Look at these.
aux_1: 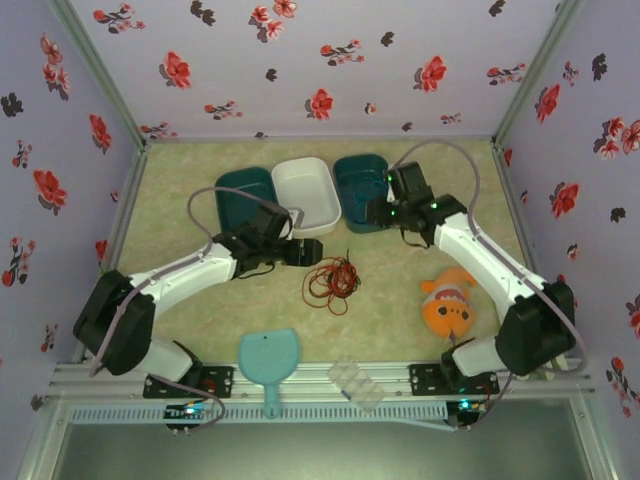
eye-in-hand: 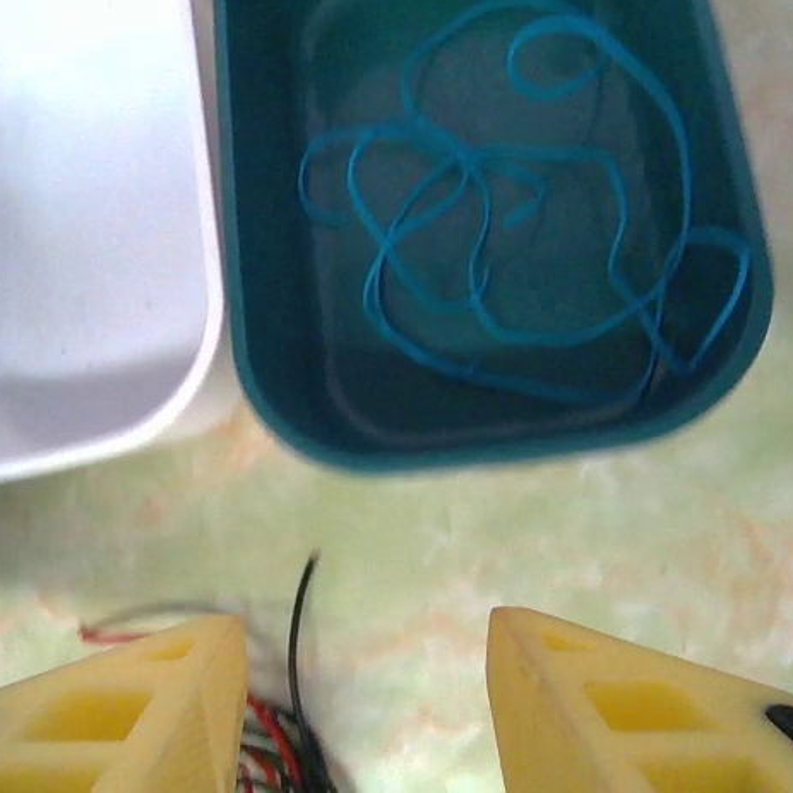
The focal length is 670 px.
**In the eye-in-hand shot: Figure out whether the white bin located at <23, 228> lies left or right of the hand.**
Left

